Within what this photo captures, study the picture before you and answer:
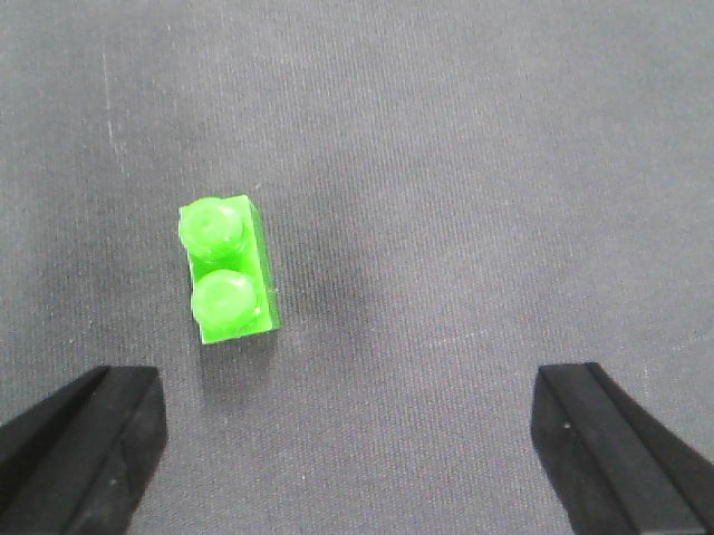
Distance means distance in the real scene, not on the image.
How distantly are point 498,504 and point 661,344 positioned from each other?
113 mm

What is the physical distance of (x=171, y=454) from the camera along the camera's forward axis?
0.837 ft

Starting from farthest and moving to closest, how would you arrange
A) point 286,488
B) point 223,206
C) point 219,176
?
point 219,176
point 286,488
point 223,206

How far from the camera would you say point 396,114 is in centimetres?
29.4

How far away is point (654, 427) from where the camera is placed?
89 mm

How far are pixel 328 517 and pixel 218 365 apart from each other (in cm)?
8.9

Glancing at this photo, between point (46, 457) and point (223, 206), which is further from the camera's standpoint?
point (223, 206)

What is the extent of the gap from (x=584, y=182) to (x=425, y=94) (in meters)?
0.095

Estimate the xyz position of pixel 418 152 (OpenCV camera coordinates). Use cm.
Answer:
(3.9, -4.8, 29.1)

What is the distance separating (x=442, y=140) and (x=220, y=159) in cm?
11.7

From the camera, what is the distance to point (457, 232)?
0.284 meters

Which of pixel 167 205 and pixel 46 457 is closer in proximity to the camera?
pixel 46 457

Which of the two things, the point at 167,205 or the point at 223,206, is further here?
the point at 167,205

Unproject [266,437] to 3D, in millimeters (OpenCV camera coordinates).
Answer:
(-37, 93, 266)

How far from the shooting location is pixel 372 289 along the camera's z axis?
0.279 metres

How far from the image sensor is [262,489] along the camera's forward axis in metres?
0.262

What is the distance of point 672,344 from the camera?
278mm

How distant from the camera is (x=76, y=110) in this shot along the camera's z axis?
11.35 inches

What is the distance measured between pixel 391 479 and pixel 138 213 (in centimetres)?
18.1

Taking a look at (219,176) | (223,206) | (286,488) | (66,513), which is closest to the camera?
(66,513)

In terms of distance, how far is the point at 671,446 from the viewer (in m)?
0.083

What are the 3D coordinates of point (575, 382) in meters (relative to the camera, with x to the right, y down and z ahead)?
(0.042, 0.025, 0.100)

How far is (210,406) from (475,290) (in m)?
0.143
